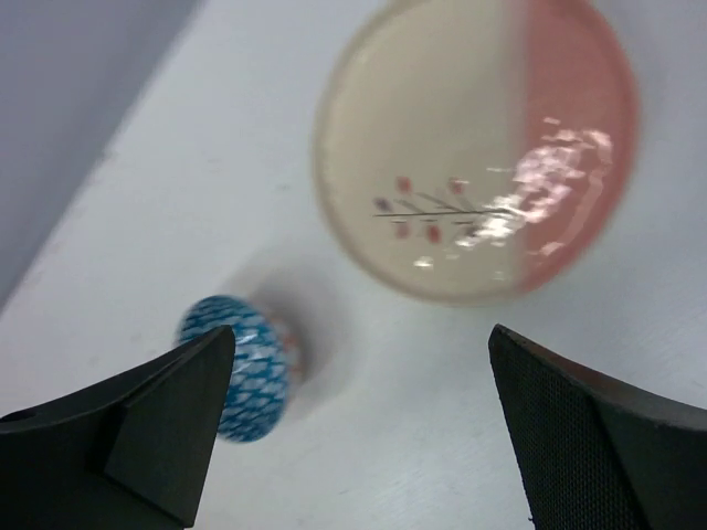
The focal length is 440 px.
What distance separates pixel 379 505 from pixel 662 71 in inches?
14.02

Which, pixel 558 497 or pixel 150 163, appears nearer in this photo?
pixel 558 497

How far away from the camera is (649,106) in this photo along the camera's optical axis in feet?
0.801

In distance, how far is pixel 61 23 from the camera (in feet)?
1.189

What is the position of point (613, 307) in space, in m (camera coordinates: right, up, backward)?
(0.153, -0.022, -0.263)

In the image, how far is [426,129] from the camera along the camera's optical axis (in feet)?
0.969

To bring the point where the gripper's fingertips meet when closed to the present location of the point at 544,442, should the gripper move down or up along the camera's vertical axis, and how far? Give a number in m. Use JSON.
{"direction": "down", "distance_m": 0.024}

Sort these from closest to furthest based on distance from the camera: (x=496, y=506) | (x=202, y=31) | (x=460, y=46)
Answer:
(x=460, y=46) → (x=496, y=506) → (x=202, y=31)

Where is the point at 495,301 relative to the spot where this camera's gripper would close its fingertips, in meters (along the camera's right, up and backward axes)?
(0.090, -0.002, -0.140)

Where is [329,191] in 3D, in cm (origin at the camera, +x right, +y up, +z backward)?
(-2.6, 6.3, -34.1)

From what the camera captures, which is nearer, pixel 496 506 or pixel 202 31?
pixel 496 506

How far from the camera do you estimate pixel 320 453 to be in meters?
0.372

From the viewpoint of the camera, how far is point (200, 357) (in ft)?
0.389

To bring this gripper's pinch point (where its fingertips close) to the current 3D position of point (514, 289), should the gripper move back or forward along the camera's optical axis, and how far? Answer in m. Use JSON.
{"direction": "forward", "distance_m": 0.132}

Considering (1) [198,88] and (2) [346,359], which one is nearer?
(2) [346,359]

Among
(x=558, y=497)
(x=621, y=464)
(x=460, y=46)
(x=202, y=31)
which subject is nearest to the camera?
(x=621, y=464)

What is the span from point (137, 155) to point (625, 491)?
491 millimetres

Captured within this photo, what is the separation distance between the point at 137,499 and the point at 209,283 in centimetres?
34.4

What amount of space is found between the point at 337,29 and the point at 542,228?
0.215 m

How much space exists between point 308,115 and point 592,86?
20.4 centimetres

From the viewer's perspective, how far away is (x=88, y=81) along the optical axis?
16.53 inches

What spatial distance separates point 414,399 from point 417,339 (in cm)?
4.6

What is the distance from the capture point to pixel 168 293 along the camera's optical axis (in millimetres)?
441

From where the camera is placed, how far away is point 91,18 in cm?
37.1

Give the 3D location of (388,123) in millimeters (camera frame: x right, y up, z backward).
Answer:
(18, 105, -307)

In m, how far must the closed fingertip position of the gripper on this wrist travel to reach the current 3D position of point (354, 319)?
0.197

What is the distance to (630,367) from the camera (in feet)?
0.859
